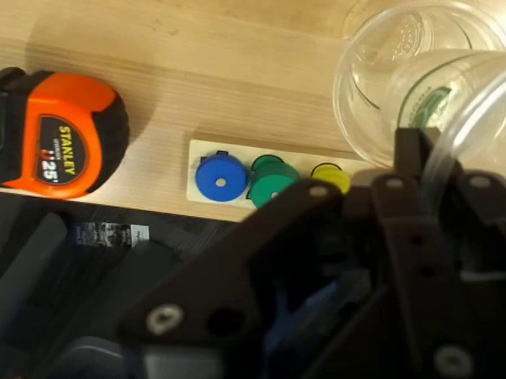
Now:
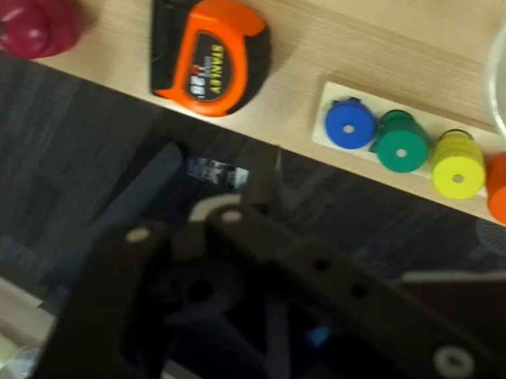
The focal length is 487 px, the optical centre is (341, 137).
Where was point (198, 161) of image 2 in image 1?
[85, 227]
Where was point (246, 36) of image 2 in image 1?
[93, 113]
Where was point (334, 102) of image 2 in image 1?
[201, 158]
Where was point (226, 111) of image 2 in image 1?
[86, 190]
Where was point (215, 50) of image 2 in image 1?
[63, 131]
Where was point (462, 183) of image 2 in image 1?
hidden
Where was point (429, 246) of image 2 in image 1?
hidden
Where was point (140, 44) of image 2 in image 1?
out of view
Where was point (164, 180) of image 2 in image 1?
[50, 255]
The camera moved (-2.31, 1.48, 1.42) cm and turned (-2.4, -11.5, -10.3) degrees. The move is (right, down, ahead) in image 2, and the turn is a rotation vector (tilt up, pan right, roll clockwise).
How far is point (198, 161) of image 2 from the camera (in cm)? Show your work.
Same point in image 1: (85, 227)
Lens distortion: small
With the camera's turn undone = (85, 227) rotated by (2.4, 11.5, 10.3) degrees = (191, 165)
Shift in x = 191 − 198 = -7 px, too small to triangulate
Estimated depth ≈ 161.9 cm
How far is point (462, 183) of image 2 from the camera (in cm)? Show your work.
Same point in image 1: hidden, so can't triangulate
Estimated depth ≈ 34.8 cm
